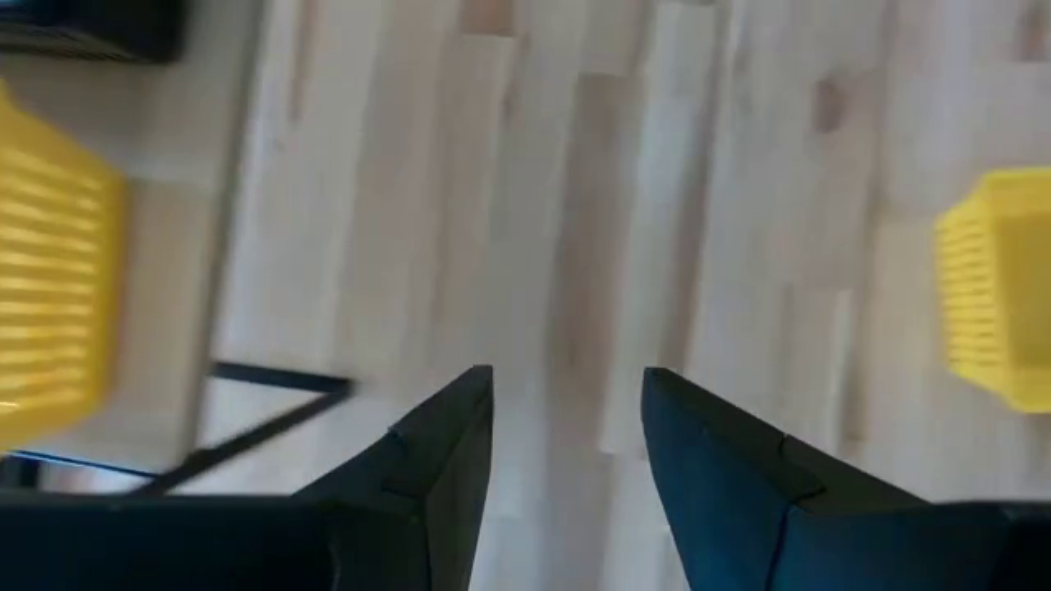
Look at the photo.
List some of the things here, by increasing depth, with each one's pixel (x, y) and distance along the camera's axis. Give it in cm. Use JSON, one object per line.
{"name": "yellow plastic basket", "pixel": [61, 206], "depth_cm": 16.7}
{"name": "yellow plastic basket", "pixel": [994, 248], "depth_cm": 25.1}

